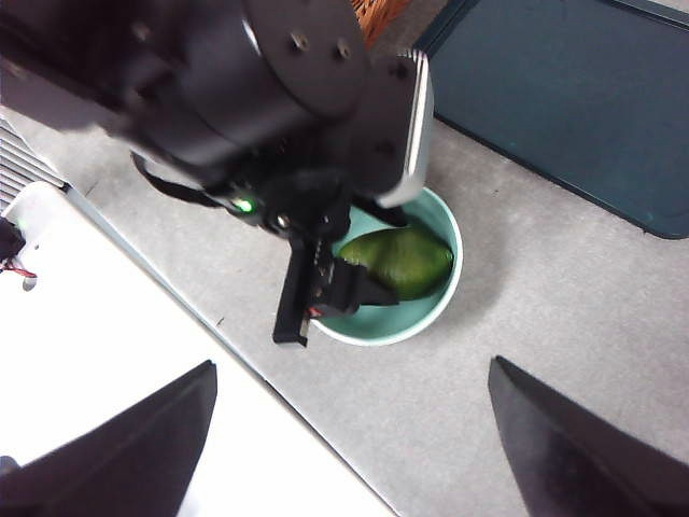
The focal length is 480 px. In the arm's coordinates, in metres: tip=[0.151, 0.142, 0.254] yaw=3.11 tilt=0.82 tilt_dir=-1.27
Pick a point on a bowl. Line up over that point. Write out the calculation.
Bowl: at (452, 282)
Where the gripper would land: (467, 428)
Offset right in the picture: about 0.005 m (measured parallel to the ground, though from here the point appears left of the landing spot)
Offset up in the picture: about 0.084 m
Picture right, in the arm's axes = (cos(yaw), sin(yaw)) = (cos(3.11), sin(3.11)) = (-1.000, 0.032)
Picture up, in the arm's axes = (-sin(yaw), cos(yaw)) = (-0.032, -1.000)
Move = offset right * picture right + offset up * picture up = 0.005 * (-1.000, 0.032) + 0.084 * (-0.032, -1.000) = (-0.008, -0.084) m
Target = tip + move = (0.151, 0.142) + (-0.008, -0.084) = (0.143, 0.058) m
Length of the move = sqrt((-0.008)^2 + (-0.084)^2) = 0.084 m
Already lined up (within 0.02 m)? 0.084 >= 0.02, so no
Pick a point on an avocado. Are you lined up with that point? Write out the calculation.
Avocado: at (401, 262)
Where the gripper would land: (467, 428)
Offset right in the picture: about -0.027 m
Offset up in the picture: about 0.101 m
Picture right, in the arm's axes = (cos(yaw), sin(yaw)) = (cos(3.11), sin(3.11)) = (-1.000, 0.032)
Picture up, in the arm's axes = (-sin(yaw), cos(yaw)) = (-0.032, -1.000)
Move = offset right * picture right + offset up * picture up = -0.027 * (-1.000, 0.032) + 0.101 * (-0.032, -1.000) = (0.024, -0.102) m
Target = tip + move = (0.151, 0.142) + (0.024, -0.102) = (0.175, 0.040) m
Length of the move = sqrt(0.024^2 + (-0.102)^2) = 0.105 m
Lined up (within 0.02 m)? 0.105 >= 0.02, so no
